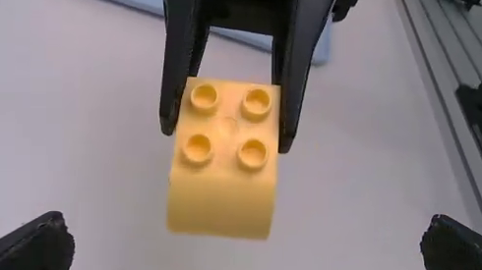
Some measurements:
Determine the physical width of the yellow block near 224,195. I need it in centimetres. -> 3 centimetres.
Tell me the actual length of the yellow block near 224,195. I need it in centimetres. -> 5 centimetres.
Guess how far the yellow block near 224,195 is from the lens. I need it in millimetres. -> 111 millimetres.
